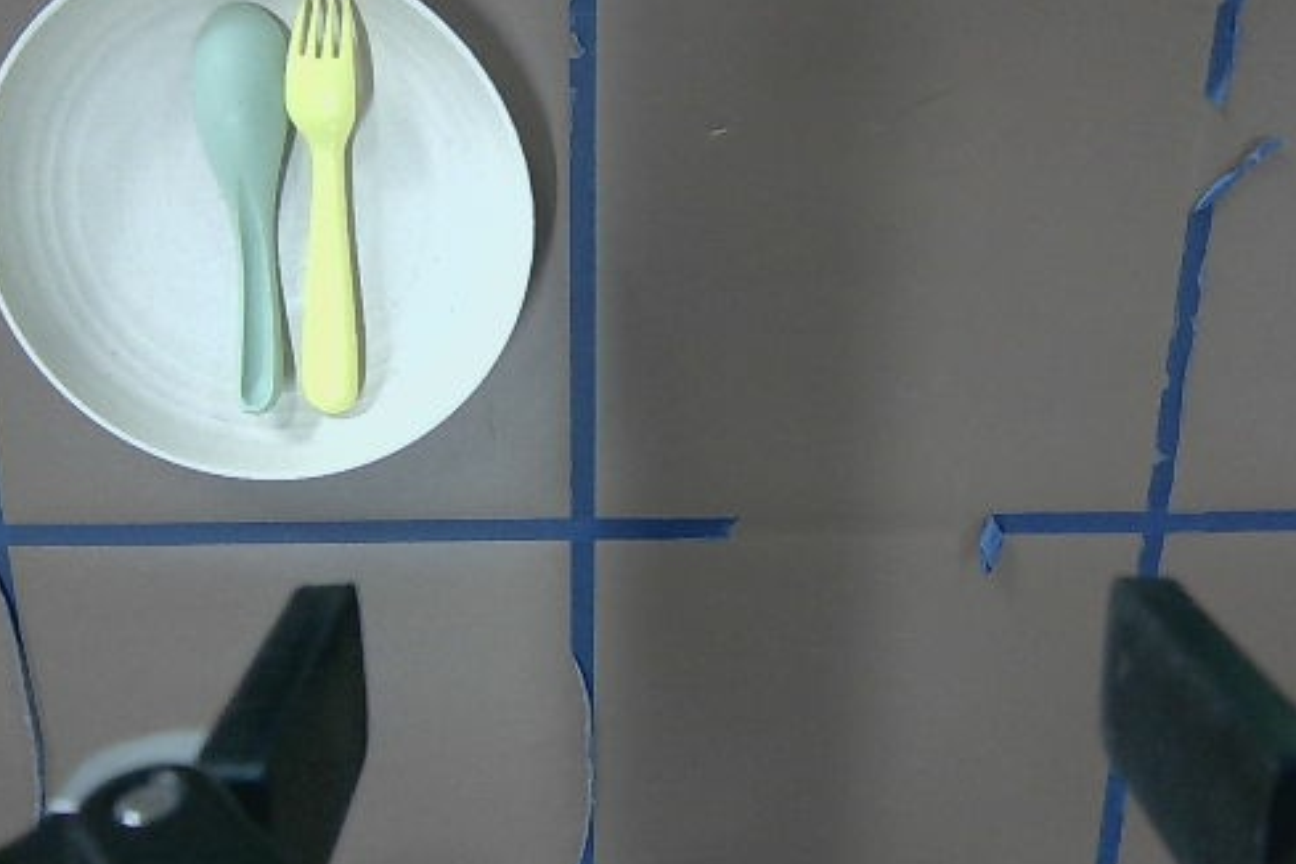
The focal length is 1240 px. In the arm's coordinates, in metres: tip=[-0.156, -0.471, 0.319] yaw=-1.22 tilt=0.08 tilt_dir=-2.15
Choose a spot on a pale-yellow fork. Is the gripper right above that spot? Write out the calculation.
Pale-yellow fork: at (324, 234)
Where the gripper would land: (647, 181)
Error right in the picture ≈ -0.121 m
Error up in the picture ≈ -0.014 m
Picture right, in the arm's axes = (cos(yaw), sin(yaw)) = (cos(-1.22), sin(-1.22)) = (0.344, -0.939)
Picture up, in the arm's axes = (-sin(yaw), cos(yaw)) = (0.939, 0.344)
Move = error right × picture right + error up × picture up = -0.121 × (0.344, -0.939) + (-0.014) × (0.939, 0.344) = (-0.055, 0.109) m
Goal = tip + move = (-0.156, -0.471) + (-0.055, 0.109) = (-0.211, -0.362) m
Distance to move = √((-0.055)² + 0.109²) = 0.122 m
Lined up (within 0.02 m)? 0.122 ≥ 0.02, so no
